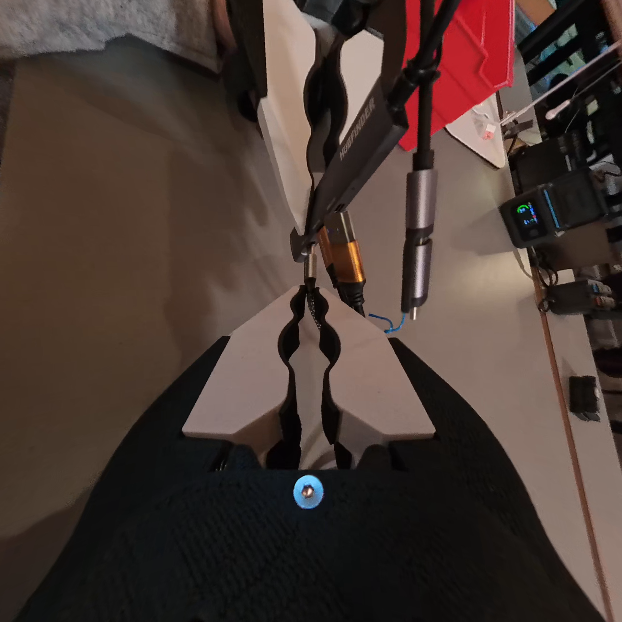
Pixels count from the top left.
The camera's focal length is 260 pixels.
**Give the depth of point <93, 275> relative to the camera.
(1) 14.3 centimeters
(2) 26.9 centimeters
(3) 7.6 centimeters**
1

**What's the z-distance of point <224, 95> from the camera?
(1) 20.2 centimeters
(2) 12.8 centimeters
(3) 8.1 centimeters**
1

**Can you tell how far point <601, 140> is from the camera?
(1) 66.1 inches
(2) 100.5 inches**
1

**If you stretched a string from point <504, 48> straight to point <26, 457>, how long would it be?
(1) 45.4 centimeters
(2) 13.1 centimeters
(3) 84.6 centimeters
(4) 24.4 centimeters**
1

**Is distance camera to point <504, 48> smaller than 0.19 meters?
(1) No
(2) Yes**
1

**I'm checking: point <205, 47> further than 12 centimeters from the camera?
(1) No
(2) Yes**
2

